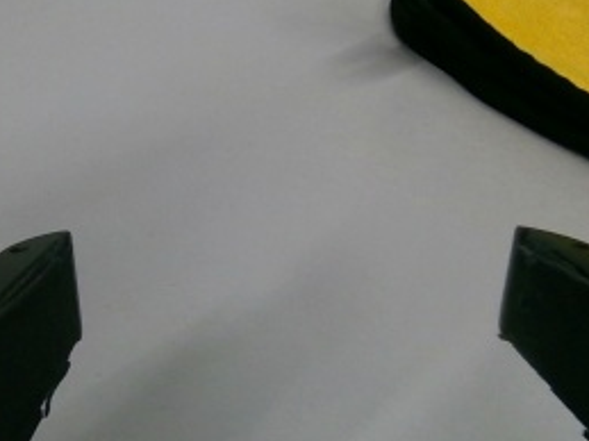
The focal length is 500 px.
### What's nearer the camera in this picture, pixel [581, 17] or pixel [48, 5]?
pixel [48, 5]

### Pixel [478, 130] is less than 15 in from camera, true?
yes

### What's the depth of pixel [380, 23] in this frame? (Unit: inches)
approximately 9.9 in

### Tell me how far into the scene pixel [433, 64] sits, measured from the camera. (Unit: inches)
approximately 9.4 in

